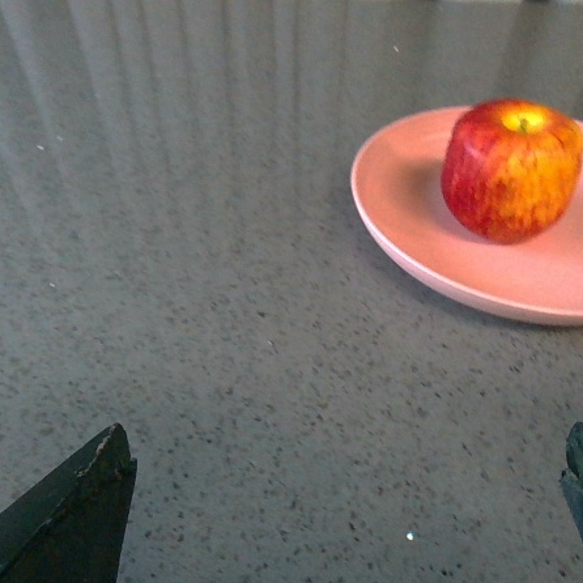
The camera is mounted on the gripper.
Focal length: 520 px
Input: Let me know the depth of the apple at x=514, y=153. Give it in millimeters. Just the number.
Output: 251
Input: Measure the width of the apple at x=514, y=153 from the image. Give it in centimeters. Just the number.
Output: 7
